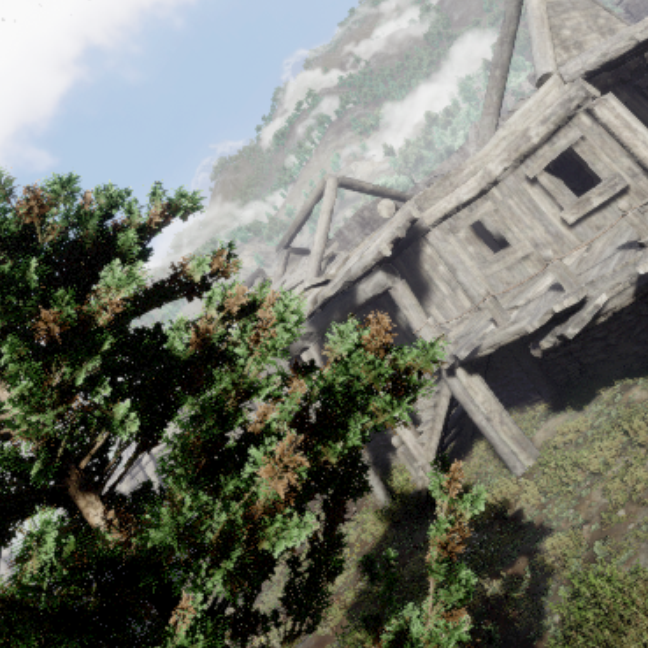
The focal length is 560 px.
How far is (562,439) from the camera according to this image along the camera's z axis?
11266mm

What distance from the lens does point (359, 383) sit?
339 cm

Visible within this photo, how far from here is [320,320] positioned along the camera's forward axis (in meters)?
13.6

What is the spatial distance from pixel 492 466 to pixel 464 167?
6708mm

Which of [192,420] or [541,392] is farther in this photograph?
[541,392]

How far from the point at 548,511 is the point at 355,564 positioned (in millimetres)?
5957

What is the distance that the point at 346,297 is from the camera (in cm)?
1283

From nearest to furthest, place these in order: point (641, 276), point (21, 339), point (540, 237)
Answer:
point (21, 339) < point (641, 276) < point (540, 237)

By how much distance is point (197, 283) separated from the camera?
4.50m

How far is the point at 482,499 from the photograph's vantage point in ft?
12.8

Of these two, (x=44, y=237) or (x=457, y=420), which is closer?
(x=44, y=237)

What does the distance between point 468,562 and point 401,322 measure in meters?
6.34

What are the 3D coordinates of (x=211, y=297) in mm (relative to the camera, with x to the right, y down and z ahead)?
(-817, -216, 4174)

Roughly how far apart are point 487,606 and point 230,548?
7.93m

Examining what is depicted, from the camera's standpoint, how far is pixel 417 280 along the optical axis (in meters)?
14.1

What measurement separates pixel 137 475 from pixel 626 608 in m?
30.3

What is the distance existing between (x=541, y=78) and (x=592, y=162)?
187 cm

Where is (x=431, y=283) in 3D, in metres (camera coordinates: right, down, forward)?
(2.70, -1.07, 13.89)

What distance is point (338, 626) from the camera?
40.5ft

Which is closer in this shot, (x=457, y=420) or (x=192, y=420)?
(x=192, y=420)

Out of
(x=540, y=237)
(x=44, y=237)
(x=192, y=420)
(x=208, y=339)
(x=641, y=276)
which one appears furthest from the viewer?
(x=540, y=237)

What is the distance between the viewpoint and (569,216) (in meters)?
10.8

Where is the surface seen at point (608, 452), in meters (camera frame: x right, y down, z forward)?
(4.85, 2.13, 9.57)
